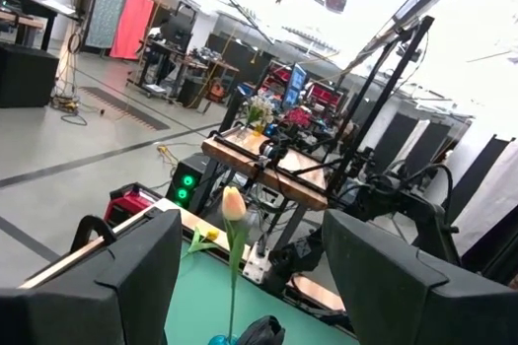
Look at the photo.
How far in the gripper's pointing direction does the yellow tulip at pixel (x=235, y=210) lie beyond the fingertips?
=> 27.9 centimeters
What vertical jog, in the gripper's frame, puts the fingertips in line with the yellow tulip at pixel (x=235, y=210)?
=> 13.7 centimeters down
